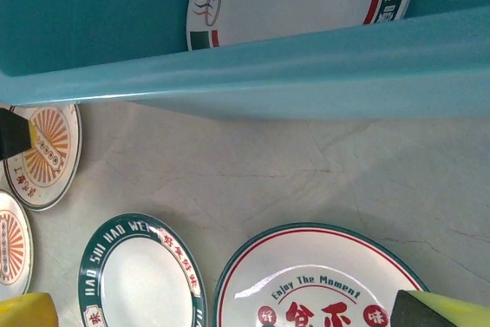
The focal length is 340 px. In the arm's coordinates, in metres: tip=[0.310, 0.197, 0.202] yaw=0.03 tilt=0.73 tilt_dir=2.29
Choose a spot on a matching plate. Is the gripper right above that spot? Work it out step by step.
Matching plate: pixel (235, 7)
Spot straight below the gripper: (345, 245)
Offset right in the picture ≈ -0.081 m
Offset up in the picture ≈ 0.203 m
Picture right, in the arm's axes = (cos(yaw), sin(yaw)) = (cos(0.03), sin(0.03)) = (1.000, 0.030)
Picture up, in the arm's axes = (-sin(yaw), cos(yaw)) = (-0.030, 1.000)
Move = offset right × picture right + offset up × picture up = -0.081 × (1.000, 0.030) + 0.203 × (-0.030, 1.000) = (-0.087, 0.201) m
Goal = tip + move = (0.310, 0.197) + (-0.087, 0.201) = (0.223, 0.398) m
Distance to move = √((-0.087)² + 0.201²) = 0.219 m
Lined up (within 0.02 m)? 0.219 ≥ 0.02, so no
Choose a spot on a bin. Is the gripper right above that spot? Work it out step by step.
Bin: pixel (77, 36)
Spot straight below the gripper: (345, 245)
Offset right in the picture ≈ -0.148 m
Offset up in the picture ≈ 0.146 m
Picture right, in the arm's axes = (cos(yaw), sin(yaw)) = (cos(0.03), sin(0.03)) = (1.000, 0.030)
Picture up, in the arm's axes = (-sin(yaw), cos(yaw)) = (-0.030, 1.000)
Move = offset right × picture right + offset up × picture up = -0.148 × (1.000, 0.030) + 0.146 × (-0.030, 1.000) = (-0.152, 0.142) m
Goal = tip + move = (0.310, 0.197) + (-0.152, 0.142) = (0.158, 0.339) m
Distance to move = √((-0.152)² + 0.142²) = 0.208 m
Lined up (within 0.02 m)? 0.208 ≥ 0.02, so no
